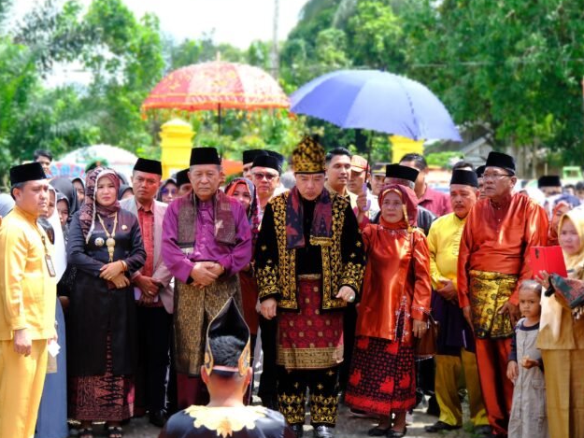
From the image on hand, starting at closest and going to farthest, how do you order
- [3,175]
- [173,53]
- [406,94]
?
[406,94]
[3,175]
[173,53]

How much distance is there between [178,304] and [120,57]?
22.3m

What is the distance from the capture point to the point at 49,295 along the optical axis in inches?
243

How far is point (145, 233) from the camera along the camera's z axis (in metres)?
7.56

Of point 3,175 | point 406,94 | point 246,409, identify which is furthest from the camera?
point 3,175

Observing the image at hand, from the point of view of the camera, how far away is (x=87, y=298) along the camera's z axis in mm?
7056

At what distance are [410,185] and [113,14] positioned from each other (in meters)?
21.8

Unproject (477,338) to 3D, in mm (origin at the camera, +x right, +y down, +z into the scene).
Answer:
(1417, 912, 7208)

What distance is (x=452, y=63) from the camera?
27.7 metres

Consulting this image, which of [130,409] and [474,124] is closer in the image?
[130,409]

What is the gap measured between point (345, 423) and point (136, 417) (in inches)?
67.4

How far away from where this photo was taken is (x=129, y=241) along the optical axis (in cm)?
718

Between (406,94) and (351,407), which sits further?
(406,94)

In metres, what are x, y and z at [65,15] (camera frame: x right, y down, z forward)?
(-5.73, -5.16, 23.89)

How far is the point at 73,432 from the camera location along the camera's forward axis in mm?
7184

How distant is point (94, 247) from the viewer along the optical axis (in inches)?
279

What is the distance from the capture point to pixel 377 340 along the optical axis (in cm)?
730

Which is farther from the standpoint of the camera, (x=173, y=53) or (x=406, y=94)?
(x=173, y=53)

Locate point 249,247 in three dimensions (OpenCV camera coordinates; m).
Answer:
(-0.31, 0.21, 7.04)

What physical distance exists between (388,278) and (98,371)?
90.5 inches

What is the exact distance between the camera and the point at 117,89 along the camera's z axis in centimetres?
2802

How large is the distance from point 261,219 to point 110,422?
205 centimetres

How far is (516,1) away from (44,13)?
12.1 metres
